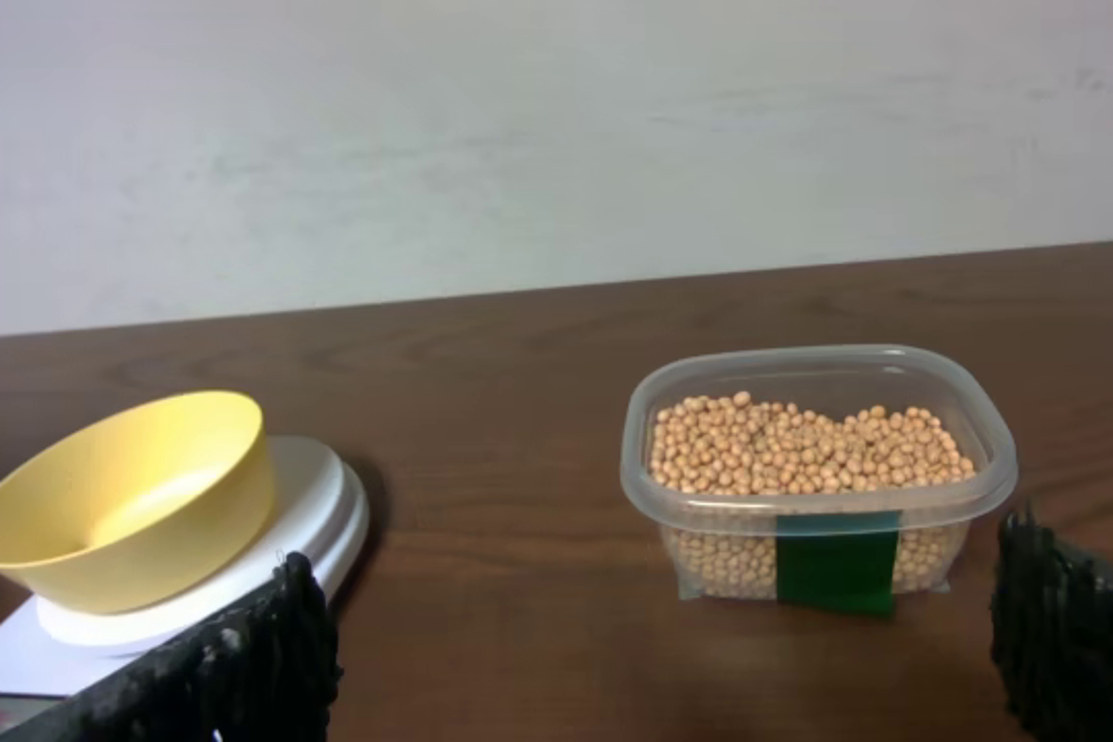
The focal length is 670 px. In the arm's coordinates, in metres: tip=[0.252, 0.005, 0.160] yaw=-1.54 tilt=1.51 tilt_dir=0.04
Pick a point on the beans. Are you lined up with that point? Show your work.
Beans: at (811, 442)
Going straight down, the gripper lands: below the picture
Gap right in the picture ≈ 0.066 m
Gap up in the picture ≈ 0.180 m
Picture right, in the arm's axes = (cos(yaw), sin(yaw)) = (cos(-1.54), sin(-1.54)) = (0.031, -1.000)
Picture up, in the arm's axes = (-sin(yaw), cos(yaw)) = (1.000, 0.031)
Move = gap right × picture right + gap up × picture up = 0.066 × (0.031, -1.000) + 0.180 × (1.000, 0.031) = (0.182, -0.060) m
New position = tip + move = (0.252, 0.005) + (0.182, -0.060) = (0.434, -0.055) m
Length of the move = √(0.182² + (-0.060)²) = 0.192 m
Lined up (within 0.02 m)? 0.192 ≥ 0.02, so no
